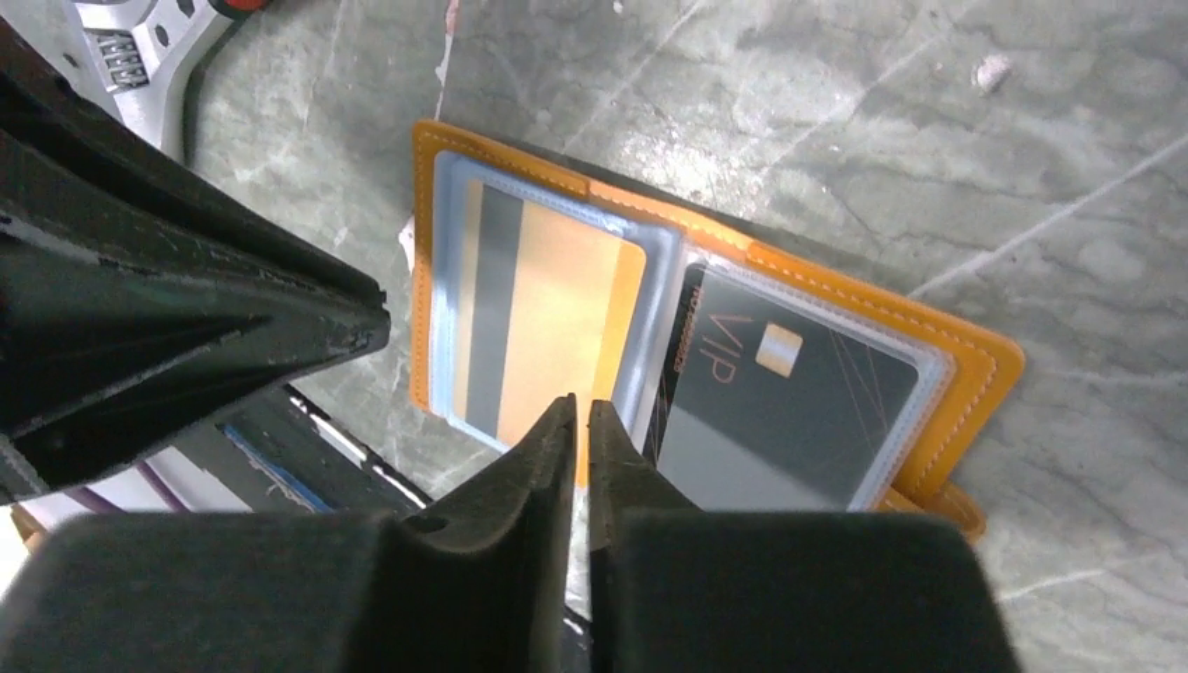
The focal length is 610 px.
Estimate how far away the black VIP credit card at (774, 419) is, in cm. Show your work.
Real size ≈ 5.3 cm
Endpoints: (664, 368), (871, 465)
Size in the image = √((871 − 664)² + (465 − 368)²) = 229 px
Depth = focal length × real size ÷ size in the image = 610 × 5.3 ÷ 229 = 14.1 cm
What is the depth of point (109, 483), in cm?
45.6
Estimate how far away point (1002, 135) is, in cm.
10.9
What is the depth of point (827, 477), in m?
0.145
